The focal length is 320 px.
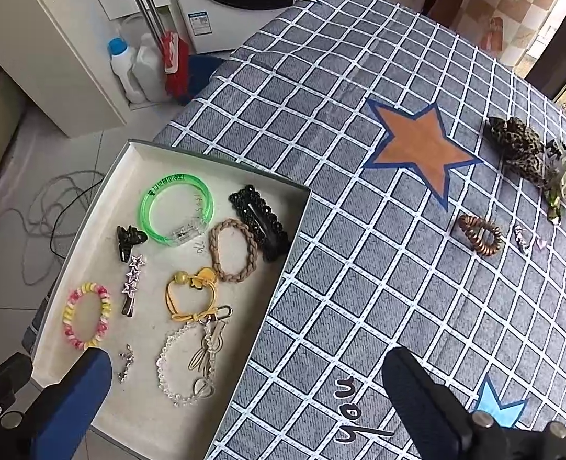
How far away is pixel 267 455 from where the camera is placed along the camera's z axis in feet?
0.819

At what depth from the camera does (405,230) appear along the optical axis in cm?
32.3

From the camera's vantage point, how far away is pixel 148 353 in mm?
278

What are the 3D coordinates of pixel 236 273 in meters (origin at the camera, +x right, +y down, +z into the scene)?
(-0.045, 0.041, 0.304)

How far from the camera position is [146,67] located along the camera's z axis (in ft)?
2.997

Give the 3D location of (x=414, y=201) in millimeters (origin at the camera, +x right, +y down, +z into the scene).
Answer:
(145, -33, 334)

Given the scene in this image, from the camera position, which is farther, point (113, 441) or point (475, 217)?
point (475, 217)

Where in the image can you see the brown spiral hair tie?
(479, 234)

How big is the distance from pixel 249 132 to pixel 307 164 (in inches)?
3.16

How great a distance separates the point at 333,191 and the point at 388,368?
25.2cm

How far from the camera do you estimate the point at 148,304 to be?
0.962 ft

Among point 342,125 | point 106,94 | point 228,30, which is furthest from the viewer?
point 228,30

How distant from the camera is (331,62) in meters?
0.394

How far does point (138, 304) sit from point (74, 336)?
0.290 ft

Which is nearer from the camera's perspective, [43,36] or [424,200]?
[424,200]

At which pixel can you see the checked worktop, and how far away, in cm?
(359, 268), 31.0 cm

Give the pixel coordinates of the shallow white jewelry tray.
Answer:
[250,335]

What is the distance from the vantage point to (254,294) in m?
0.297

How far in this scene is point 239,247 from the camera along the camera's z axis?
313 mm

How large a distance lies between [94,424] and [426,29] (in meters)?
0.730
